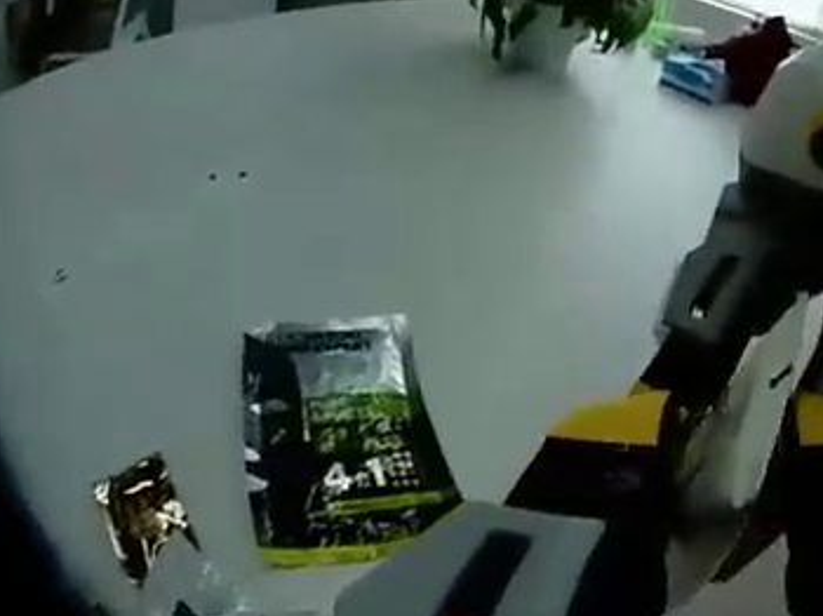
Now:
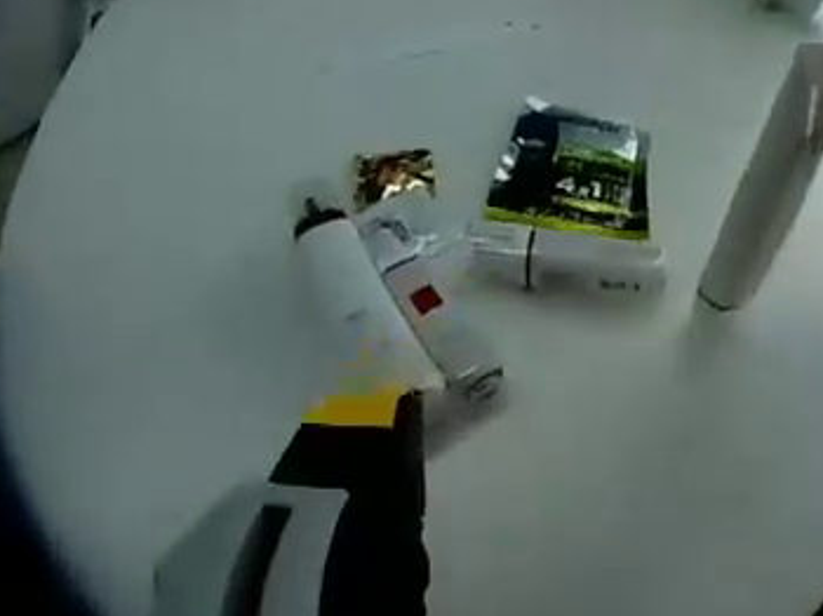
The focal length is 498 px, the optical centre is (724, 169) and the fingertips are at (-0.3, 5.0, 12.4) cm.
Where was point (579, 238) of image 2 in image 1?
[388, 568]
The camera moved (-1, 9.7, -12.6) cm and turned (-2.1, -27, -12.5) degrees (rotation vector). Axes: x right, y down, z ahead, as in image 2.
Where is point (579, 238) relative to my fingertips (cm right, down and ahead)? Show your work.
In image 1: (388, 568)
Lens distortion: too large to triangulate
Depth by eye ≈ 28.9 cm
Right of the camera ≈ -8.7 cm
Down from the camera ≈ 4.2 cm
From the fingertips = (right, down, depth) - fingertips = (-8.7, 4.2, 28.9) - (-0.3, 5.0, 12.4) = (-8.4, -0.8, 16.5) cm
If I closed now, would that point be between the fingertips? no
